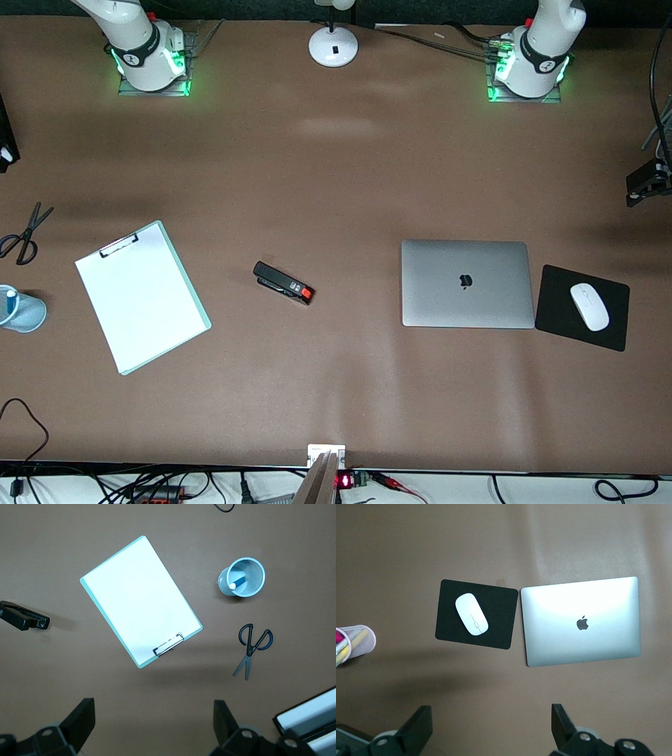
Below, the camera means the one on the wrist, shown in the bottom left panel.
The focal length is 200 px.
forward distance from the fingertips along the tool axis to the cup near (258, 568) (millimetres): 329
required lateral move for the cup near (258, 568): right
